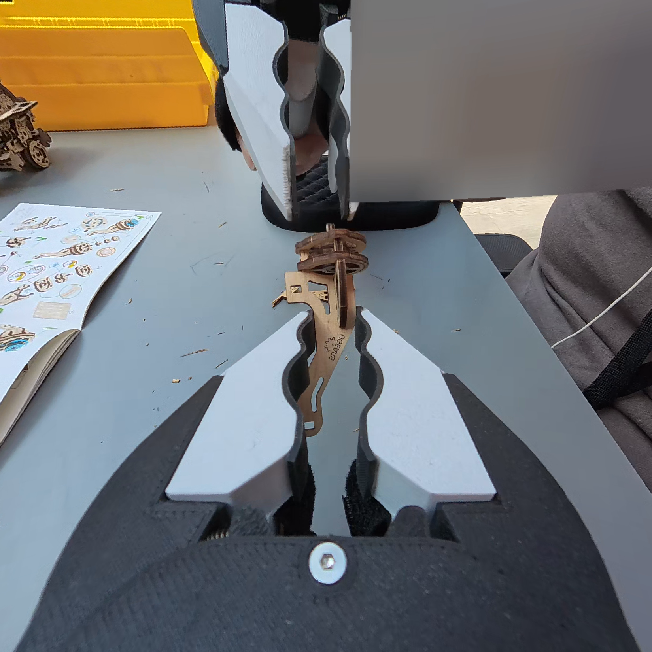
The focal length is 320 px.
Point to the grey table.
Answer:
(163,413)

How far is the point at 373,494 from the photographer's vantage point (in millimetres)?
73

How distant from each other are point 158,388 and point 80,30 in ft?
1.40

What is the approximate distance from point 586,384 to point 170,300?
0.32 metres

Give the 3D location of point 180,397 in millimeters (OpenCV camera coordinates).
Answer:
(-92, 46, 203)

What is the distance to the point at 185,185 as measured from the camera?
36.7 cm

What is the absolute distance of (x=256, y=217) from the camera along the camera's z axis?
13.03 inches

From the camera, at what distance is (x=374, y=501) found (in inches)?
6.45

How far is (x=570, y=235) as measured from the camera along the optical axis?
245 mm

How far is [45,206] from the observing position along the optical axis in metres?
0.34

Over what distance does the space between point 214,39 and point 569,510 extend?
199 millimetres

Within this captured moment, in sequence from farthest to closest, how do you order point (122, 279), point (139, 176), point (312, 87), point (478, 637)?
point (139, 176) → point (122, 279) → point (312, 87) → point (478, 637)

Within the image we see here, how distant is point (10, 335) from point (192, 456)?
0.23 meters

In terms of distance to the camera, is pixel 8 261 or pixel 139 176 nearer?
pixel 8 261

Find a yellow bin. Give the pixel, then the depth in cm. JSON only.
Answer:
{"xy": [81, 64], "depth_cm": 39.6}

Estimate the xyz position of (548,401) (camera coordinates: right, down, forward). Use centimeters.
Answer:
(14.6, 5.0, 20.2)

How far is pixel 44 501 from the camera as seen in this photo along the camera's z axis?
0.17 m

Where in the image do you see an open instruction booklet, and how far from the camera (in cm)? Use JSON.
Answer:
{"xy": [40, 290], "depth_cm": 25.1}

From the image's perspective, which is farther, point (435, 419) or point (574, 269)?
point (574, 269)

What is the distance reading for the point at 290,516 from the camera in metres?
0.16
